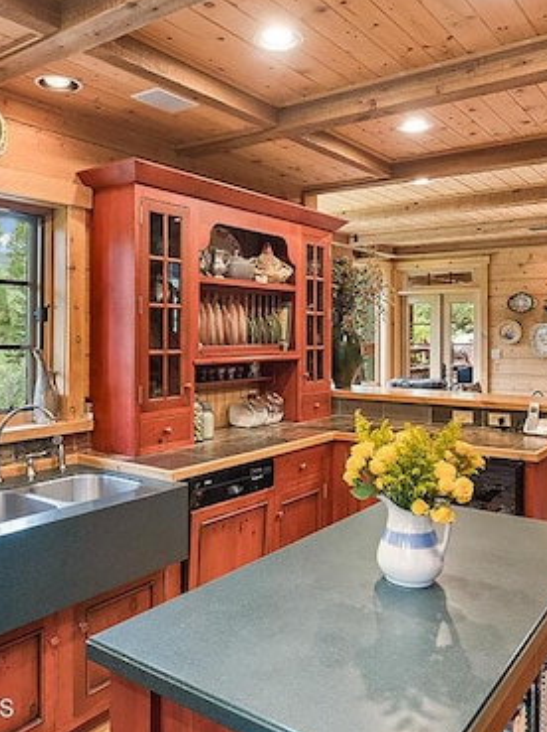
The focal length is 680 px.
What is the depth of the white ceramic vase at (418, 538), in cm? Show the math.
Edges: (408, 510), (408, 588)
Real size ≈ 18.2 cm
Size in pixels = 588 − 510 = 78 px
Distance from the camera = focal length × real size / size in pixels = 680 × 18.2 / 78 = 158.7 cm
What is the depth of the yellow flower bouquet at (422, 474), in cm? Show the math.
Edges: (350, 448), (479, 474)
Real size ≈ 30.3 cm
Size in pixels = √((479 − 350)² + (474 − 448)²) = 132 px
Distance from the camera = focal length × real size / size in pixels = 680 × 30.3 / 132 = 156.1 cm
